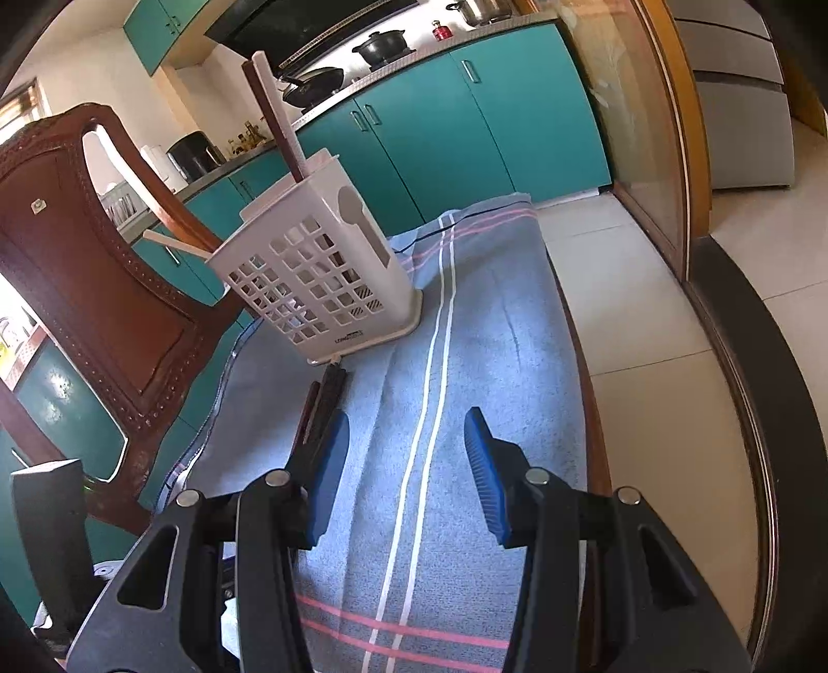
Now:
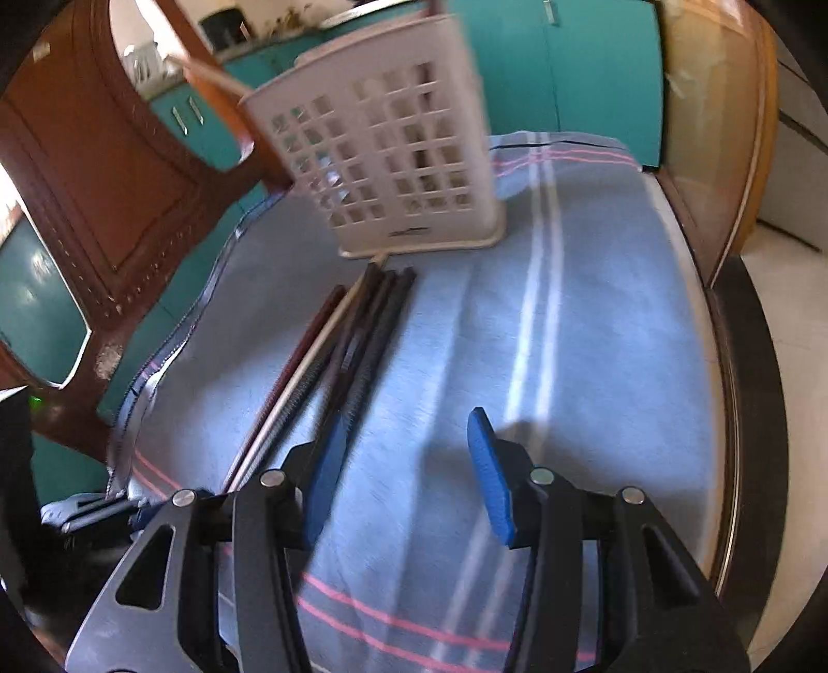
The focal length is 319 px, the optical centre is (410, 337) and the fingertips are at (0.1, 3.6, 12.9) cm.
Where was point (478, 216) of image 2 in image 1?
[390, 313]
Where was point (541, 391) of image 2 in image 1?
[431, 438]
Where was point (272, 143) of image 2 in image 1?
[236, 290]
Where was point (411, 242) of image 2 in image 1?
[354, 343]
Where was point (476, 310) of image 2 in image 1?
[394, 387]
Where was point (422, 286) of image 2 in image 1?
[361, 376]
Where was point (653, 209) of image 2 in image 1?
[540, 255]
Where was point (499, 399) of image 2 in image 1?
[405, 449]
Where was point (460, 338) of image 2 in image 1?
[382, 410]
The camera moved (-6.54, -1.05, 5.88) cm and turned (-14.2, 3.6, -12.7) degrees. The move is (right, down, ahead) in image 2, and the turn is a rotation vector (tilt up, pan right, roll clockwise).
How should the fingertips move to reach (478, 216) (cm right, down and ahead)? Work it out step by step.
Same point in image 1: (390, 313)
Lens distortion: small
Without the rotation = (390, 313) rotated by (14.2, -3.6, 12.7) degrees = (383, 224)
Parallax in x = 383 - 478 = -95 px
Pixels from centre = 383 - 410 = -27 px
Depth = (focal length * move right - pixels from centre * move ahead) / parallax = (319 * (-6.54) - (-27) * 5.88) / (-95) = (-2086.26 - (-158.76)) / (-95) = -1927.5 / (-95) = 20.3 cm
Right of the camera ≈ 4.6 cm
Down from the camera ≈ -8.2 cm
From the fingertips = (right, down, depth) - fingertips = (4.6, -8.2, 20.3) - (0.1, 3.6, 12.9) = (4.5, -11.8, 7.4) cm
Between the fingers? no
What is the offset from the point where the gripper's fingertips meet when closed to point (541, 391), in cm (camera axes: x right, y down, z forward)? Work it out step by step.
Same point in image 1: (431, 438)
Lens distortion: small
Without the rotation = (431, 438) rotated by (14.2, -3.6, 12.7) degrees = (397, 356)
Parallax in x = 397 - 541 = -144 px
Pixels from centre = 397 - 410 = -13 px
Depth = (focal length * move right - pixels from centre * move ahead) / parallax = (319 * (-6.54) - (-13) * 5.88) / (-144) = (-2086.26 - (-76.44)) / (-144) = -2009.82 / (-144) = 14.0 cm
Right of the camera ≈ 6.2 cm
Down from the camera ≈ 2.6 cm
From the fingertips = (right, down, depth) - fingertips = (6.2, 2.6, 14.0) - (0.1, 3.6, 12.9) = (6.1, -1.0, 1.1) cm
Between the fingers? no
